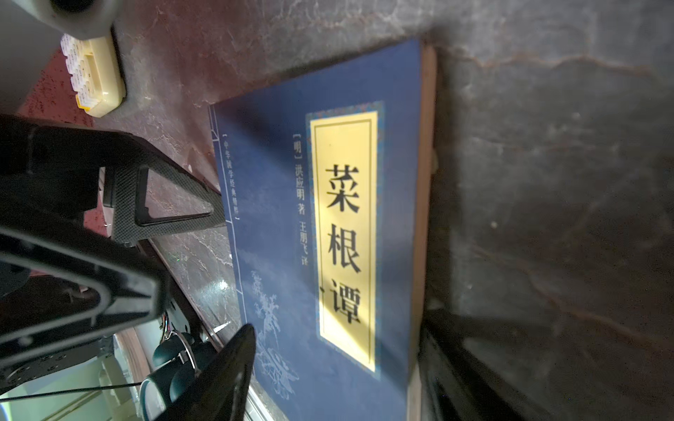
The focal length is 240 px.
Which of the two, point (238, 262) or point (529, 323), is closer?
point (529, 323)

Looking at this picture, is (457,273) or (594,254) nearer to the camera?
(594,254)

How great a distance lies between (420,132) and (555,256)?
0.165 feet

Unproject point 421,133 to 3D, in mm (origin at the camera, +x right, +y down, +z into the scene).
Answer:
(25, -19, 67)

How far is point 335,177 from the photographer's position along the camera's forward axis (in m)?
0.088

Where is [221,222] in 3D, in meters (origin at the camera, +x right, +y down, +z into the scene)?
(-0.078, 0.011, 0.167)

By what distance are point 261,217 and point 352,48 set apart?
0.084 m

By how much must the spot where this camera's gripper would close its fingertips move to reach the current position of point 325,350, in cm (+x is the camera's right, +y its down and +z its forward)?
(-0.4, 1.3, 1.7)

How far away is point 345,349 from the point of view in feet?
0.340

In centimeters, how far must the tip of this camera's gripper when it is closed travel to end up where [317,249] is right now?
3.5

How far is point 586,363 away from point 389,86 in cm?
9.3

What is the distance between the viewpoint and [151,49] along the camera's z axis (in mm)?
194

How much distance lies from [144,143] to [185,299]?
0.619ft

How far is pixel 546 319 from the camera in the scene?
71 millimetres

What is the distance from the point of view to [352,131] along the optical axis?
80mm

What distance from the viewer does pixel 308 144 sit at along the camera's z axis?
0.308 feet

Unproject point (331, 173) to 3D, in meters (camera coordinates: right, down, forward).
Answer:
(-0.001, -0.012, 0.089)

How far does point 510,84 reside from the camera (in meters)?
0.064

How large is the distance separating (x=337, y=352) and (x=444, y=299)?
5.3 centimetres

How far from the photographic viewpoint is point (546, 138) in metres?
0.062

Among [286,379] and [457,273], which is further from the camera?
[286,379]

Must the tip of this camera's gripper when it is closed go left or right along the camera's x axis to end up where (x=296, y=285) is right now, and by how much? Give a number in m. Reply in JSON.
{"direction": "left", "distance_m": 0.019}

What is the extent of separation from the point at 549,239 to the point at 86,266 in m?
0.128

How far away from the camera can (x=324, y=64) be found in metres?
0.098

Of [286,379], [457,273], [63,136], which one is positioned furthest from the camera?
[286,379]

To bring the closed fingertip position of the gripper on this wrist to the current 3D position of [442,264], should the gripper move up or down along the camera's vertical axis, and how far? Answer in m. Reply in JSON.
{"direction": "up", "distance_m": 0.031}

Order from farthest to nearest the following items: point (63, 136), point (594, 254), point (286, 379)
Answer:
1. point (286, 379)
2. point (63, 136)
3. point (594, 254)
